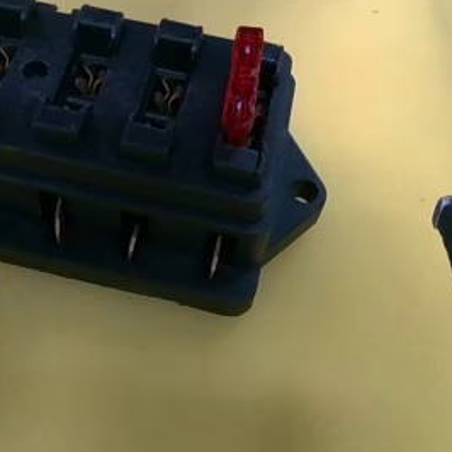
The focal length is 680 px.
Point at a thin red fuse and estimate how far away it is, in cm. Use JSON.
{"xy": [240, 102], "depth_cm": 11.3}
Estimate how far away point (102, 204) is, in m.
0.117
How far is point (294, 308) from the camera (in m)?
0.127
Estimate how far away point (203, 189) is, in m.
0.111
